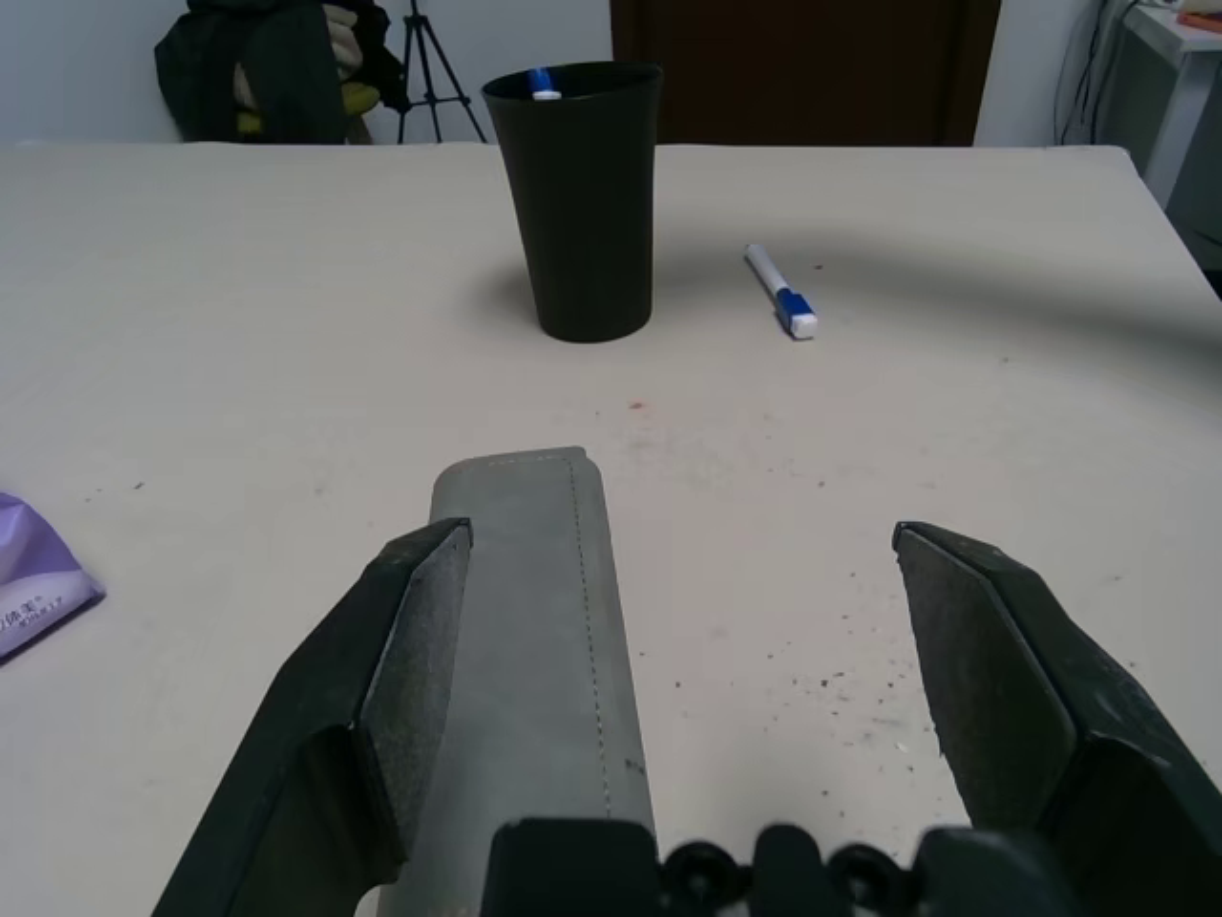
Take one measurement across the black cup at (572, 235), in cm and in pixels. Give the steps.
Actual span: about 13.3 cm
Endpoints: (572, 65), (572, 341)
Span in pixels = 341 - 65 = 276 px
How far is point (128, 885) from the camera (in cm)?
17.5
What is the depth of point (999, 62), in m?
1.715
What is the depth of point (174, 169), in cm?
74.8
